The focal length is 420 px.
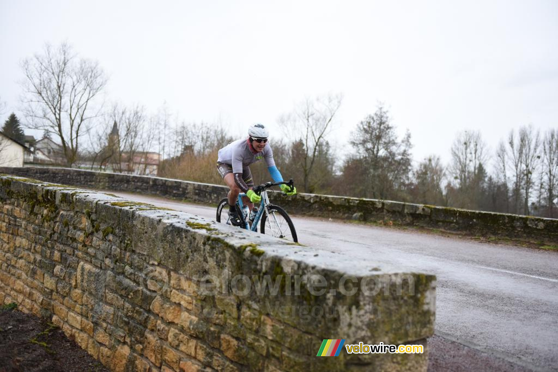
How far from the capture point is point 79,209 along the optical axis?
5648 millimetres

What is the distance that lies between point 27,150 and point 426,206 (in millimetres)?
63595

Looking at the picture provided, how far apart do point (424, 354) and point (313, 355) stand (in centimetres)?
65

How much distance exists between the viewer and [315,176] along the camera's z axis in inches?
1427

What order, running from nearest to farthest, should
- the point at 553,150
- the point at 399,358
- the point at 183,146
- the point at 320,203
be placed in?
the point at 399,358 → the point at 320,203 → the point at 183,146 → the point at 553,150

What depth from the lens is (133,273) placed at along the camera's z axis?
4.48 meters

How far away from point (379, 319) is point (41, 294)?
586 cm

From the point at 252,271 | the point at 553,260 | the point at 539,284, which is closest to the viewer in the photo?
the point at 252,271

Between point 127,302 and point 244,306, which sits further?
point 127,302

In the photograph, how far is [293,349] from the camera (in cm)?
265

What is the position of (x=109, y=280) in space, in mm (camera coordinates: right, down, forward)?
(-1969, 1097, 4875)

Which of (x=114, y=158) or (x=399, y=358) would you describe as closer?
(x=399, y=358)

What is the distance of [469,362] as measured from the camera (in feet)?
10.6

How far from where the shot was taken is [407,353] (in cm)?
242

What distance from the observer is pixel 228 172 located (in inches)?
248

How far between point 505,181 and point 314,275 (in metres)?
56.4

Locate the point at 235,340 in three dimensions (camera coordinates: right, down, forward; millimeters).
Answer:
(-326, 1150, 3113)

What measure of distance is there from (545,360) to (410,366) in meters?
1.59

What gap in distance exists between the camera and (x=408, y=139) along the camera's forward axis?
41562mm

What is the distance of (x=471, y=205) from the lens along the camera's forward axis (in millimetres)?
50000

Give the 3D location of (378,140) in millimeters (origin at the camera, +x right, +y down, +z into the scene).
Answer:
(9732, -4402, 40781)

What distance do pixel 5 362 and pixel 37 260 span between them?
180 cm

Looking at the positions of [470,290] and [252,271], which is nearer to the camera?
[252,271]
